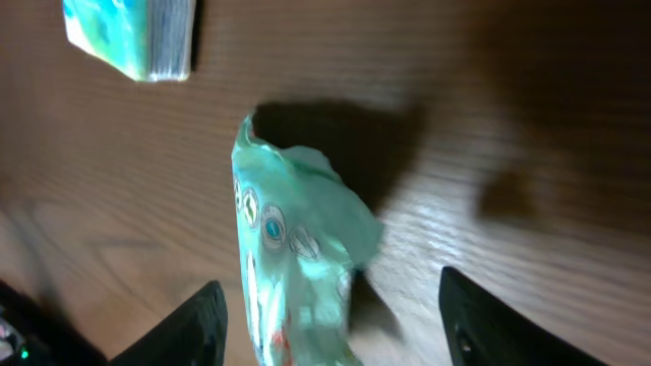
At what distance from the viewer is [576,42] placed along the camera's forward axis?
8.0 centimetres

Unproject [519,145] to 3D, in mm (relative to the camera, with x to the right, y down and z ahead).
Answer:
(56, -10, 93)

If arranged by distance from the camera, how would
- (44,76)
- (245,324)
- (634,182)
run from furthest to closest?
(44,76), (245,324), (634,182)

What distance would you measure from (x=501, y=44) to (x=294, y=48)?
0.07 metres

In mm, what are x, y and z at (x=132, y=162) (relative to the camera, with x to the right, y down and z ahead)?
(-113, -12, 196)

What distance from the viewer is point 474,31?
9.0 centimetres

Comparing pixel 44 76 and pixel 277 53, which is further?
pixel 44 76

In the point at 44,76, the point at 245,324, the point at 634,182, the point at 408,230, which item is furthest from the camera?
the point at 44,76

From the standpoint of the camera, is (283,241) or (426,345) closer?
(283,241)

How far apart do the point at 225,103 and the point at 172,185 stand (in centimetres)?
6.8

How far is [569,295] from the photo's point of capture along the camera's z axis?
100 millimetres

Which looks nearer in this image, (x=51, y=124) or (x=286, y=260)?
(x=286, y=260)

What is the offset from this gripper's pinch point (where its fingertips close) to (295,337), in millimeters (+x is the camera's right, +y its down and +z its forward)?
(-9, 17, 14)

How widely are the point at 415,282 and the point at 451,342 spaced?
3.8 centimetres

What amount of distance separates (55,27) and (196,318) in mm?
210

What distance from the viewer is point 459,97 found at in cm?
9.7

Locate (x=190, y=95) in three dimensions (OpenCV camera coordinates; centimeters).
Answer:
(-6.1, -4.0, 15.2)

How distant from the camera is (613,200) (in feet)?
0.28

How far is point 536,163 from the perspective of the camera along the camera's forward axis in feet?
0.30

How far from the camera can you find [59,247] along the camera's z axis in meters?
0.31

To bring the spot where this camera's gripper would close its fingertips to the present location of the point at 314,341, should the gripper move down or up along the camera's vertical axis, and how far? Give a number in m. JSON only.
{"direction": "down", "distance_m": 0.019}

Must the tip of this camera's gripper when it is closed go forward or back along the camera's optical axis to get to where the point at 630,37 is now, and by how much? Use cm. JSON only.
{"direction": "back", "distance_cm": 1.9}

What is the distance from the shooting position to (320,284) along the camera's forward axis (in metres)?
0.11

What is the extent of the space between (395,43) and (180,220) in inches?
5.99

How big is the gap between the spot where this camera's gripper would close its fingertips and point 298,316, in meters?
0.02

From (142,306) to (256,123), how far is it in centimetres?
20.5

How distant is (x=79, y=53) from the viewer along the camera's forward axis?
186mm
